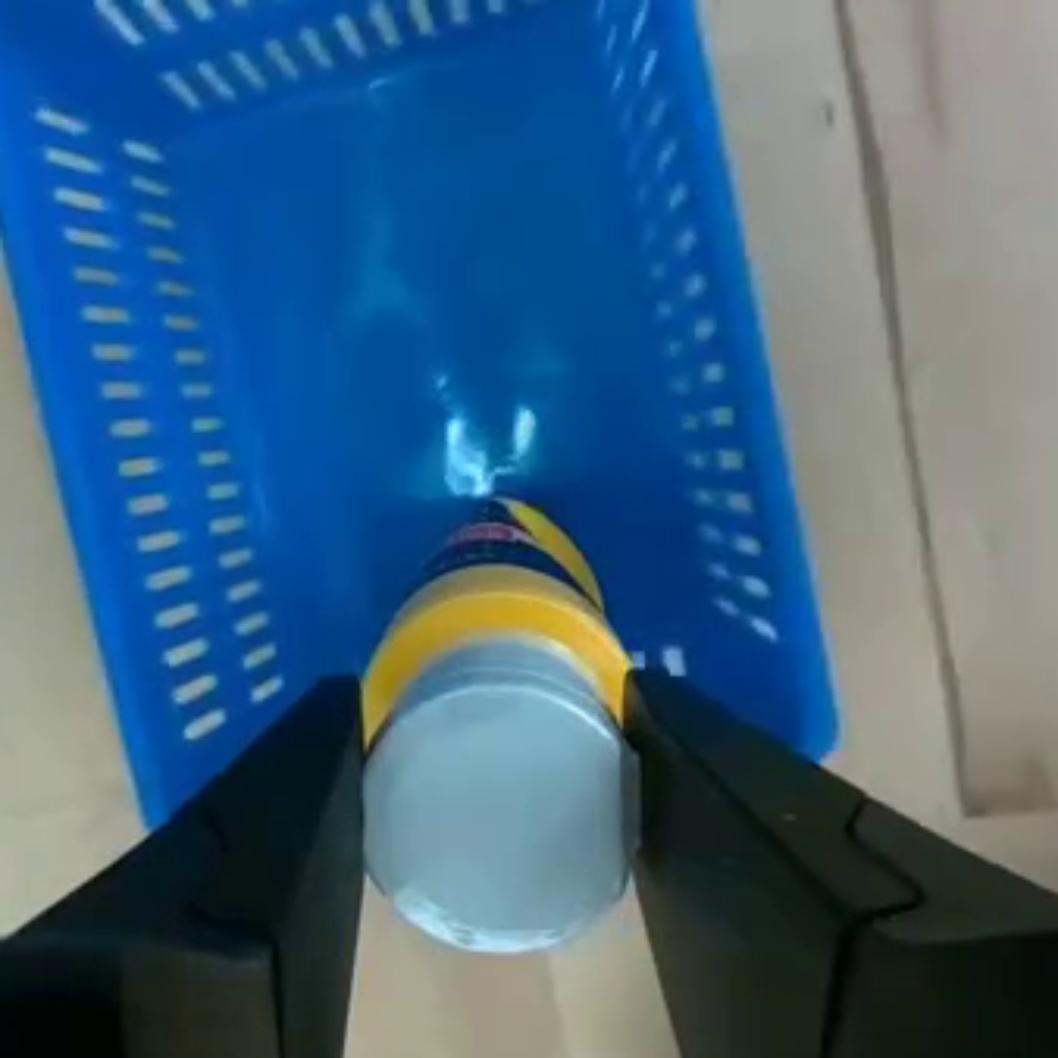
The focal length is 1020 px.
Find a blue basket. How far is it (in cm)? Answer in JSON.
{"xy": [367, 220], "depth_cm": 21.2}
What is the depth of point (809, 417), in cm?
20.1
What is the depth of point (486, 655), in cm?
10.0
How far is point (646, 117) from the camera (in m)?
0.17
